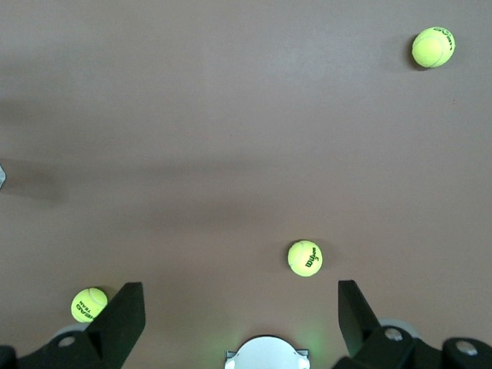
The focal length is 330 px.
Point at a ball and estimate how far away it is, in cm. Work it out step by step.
Location: (433, 49)
Endpoints: (433, 27), (433, 67)
Apparent size = 67 - 27 = 40 px
Actual size: about 6.4 cm
Distance from the camera = focal length * actual size / apparent size = 330 * 6.4 / 40 = 52.8 cm
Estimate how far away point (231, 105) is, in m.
0.636
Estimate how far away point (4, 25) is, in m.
0.616
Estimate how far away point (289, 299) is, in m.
0.713
